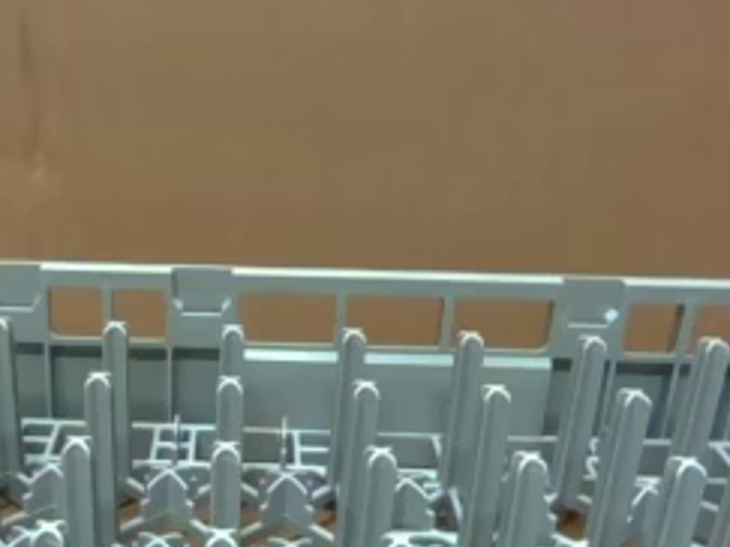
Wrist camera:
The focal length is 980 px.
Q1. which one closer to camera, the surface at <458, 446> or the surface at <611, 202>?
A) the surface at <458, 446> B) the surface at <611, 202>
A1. A

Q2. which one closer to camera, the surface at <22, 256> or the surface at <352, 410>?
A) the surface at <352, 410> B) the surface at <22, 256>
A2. A

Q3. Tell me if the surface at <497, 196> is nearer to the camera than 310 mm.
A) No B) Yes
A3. A

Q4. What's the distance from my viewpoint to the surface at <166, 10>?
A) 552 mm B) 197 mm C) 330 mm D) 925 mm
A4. A

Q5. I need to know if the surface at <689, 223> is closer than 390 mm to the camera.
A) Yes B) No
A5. B

